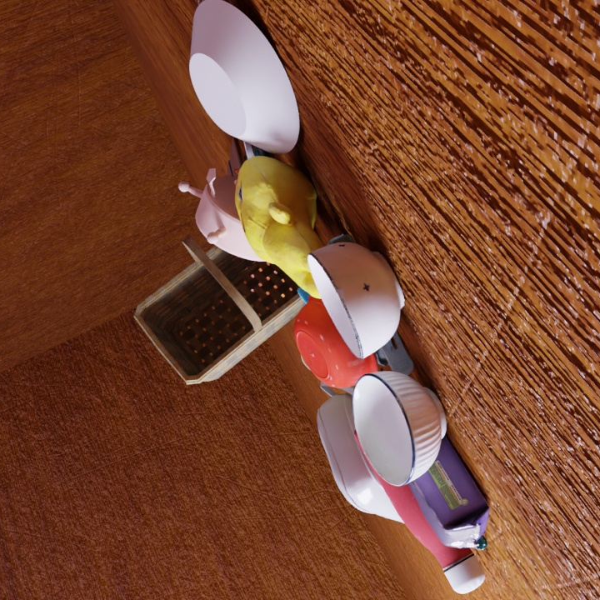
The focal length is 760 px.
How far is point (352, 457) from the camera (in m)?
1.099
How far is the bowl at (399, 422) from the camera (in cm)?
78.9
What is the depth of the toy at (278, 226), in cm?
85.3
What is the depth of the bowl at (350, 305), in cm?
73.1
